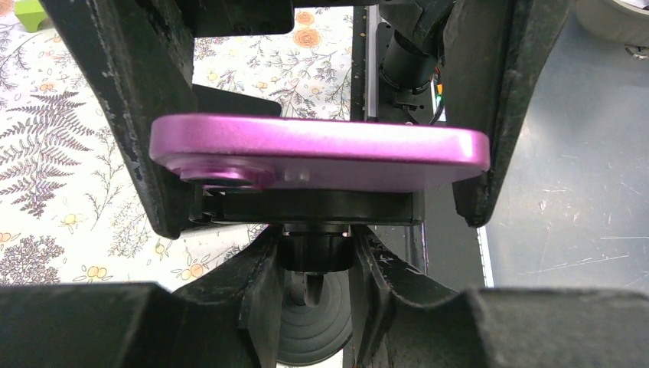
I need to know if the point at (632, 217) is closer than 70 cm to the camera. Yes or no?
Yes
